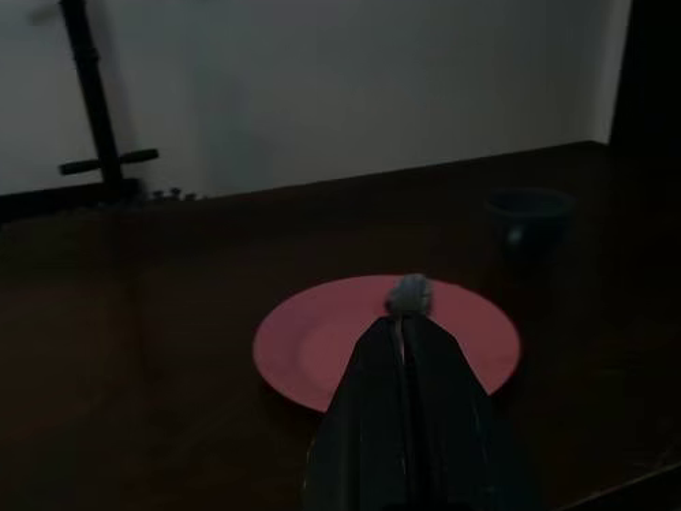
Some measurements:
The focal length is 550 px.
the surface at <505, 329> range from camera (inches)	17.7
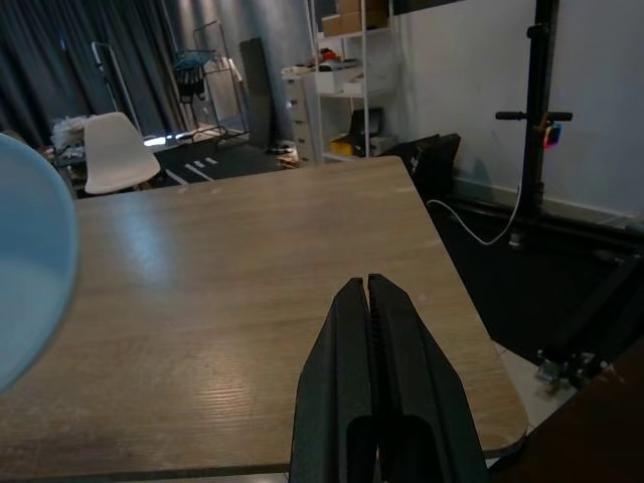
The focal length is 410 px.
the surface at <31, 460> range from camera (inches)	10.1
